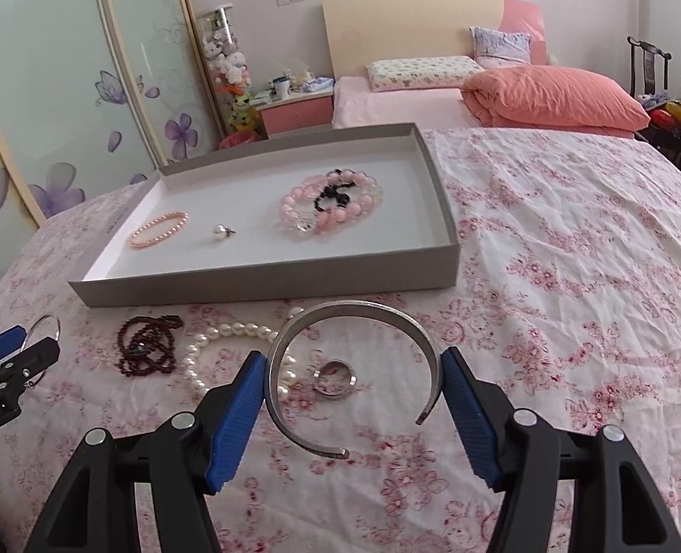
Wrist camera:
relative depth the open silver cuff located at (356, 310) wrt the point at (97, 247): -0.13 m
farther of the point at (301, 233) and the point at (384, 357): The point at (301, 233)
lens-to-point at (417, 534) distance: 0.10 m
